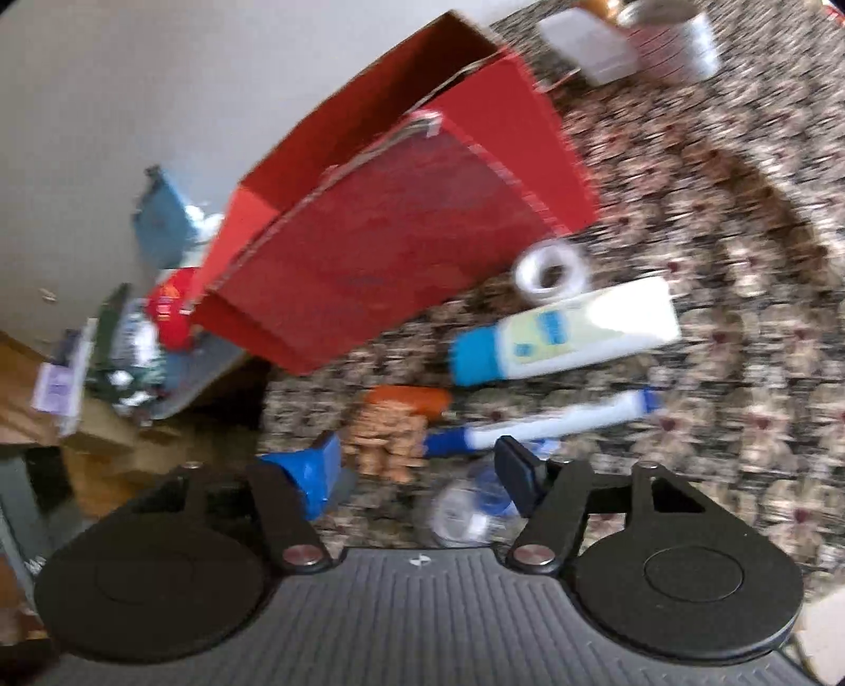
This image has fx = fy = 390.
Query: How much jaw opening does the white container at (632,317) require? (Unit: millimetres) Roughly is fine. Spell it out.
Result: thirty-four millimetres
Query: Estimate the distance from the camera to the white container at (632,317). (Unit: millimetres) Roughly is fine. Spell it out.
Result: one hundred sixty-four millimetres
Query: Is the marker at (626,406) nearer to the camera than the red box, or the other way round?
Result: the marker
